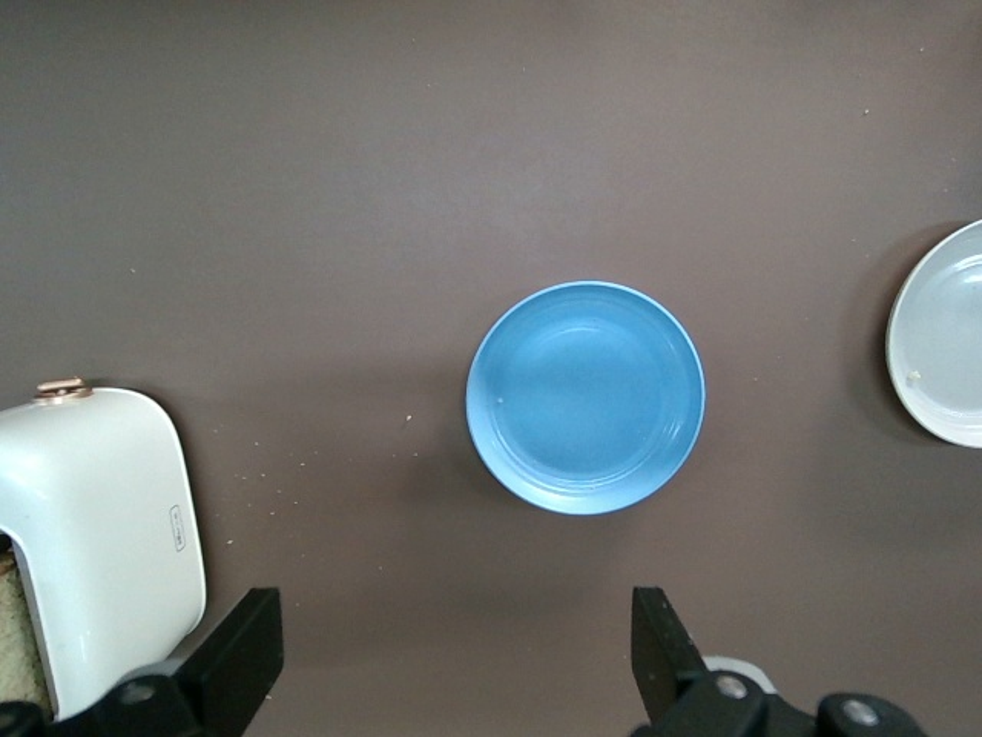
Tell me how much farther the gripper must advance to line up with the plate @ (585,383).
13.8 inches
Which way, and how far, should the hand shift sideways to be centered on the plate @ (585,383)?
3.4 inches right
